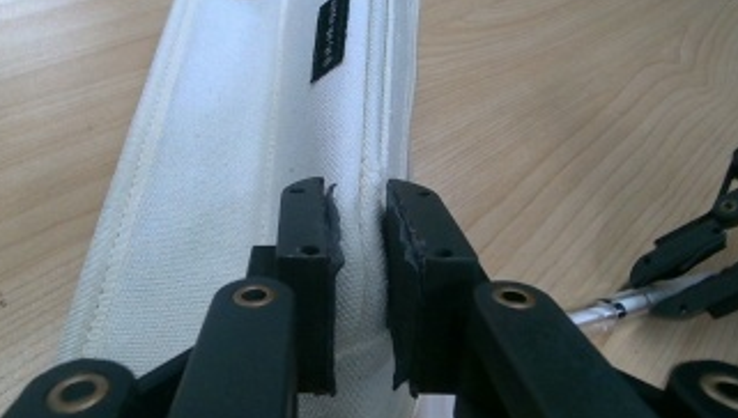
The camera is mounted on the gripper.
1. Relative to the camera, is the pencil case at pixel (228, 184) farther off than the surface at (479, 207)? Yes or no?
No.
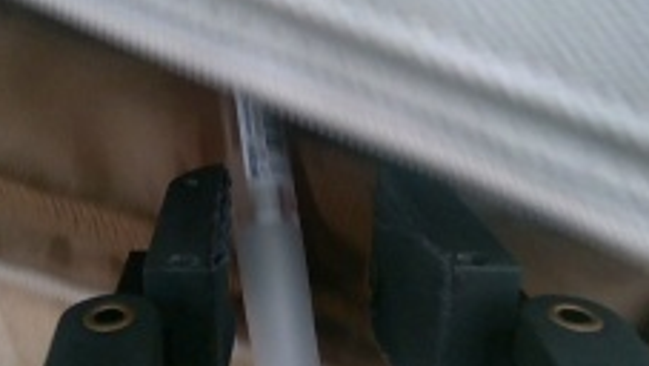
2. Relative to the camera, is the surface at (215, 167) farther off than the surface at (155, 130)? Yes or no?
No.
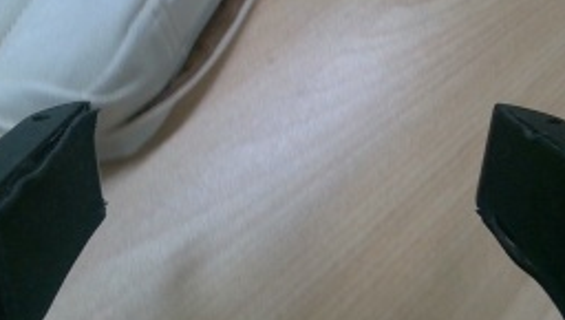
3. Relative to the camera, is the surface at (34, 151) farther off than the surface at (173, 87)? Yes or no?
No.
